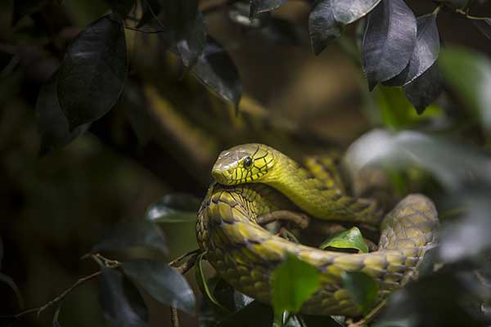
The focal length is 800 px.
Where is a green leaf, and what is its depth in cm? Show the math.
Position in the image: (93, 71)
Endpoints: (73, 129), (113, 14)
Size in the image = √((113 − 73)² + (129 − 14)²) = 122 px
True size ≈ 8.0 cm
Depth = focal length × true size ÷ size in the image = 800 × 8.0 ÷ 122 = 52.5 cm
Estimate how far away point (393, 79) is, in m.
0.523
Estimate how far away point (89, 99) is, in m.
0.517
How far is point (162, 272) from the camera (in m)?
0.510
